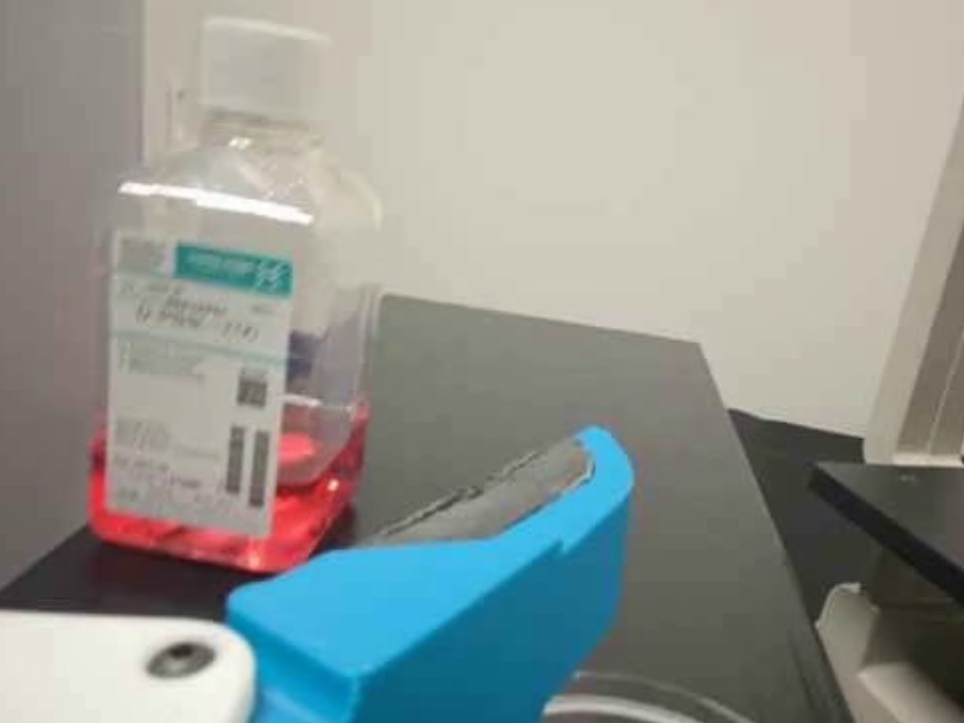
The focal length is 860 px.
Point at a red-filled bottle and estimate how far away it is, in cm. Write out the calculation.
Position in the image: (241, 287)
Edges: (217, 563), (264, 25)
Size in pixels = √((264 - 217)² + (563 - 25)²) = 540 px
True size ≈ 17.3 cm
Depth = focal length × true size / size in pixels = 860 × 17.3 / 540 = 27.6 cm
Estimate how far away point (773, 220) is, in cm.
111.1
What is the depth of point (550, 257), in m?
1.140
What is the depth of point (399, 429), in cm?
43.9
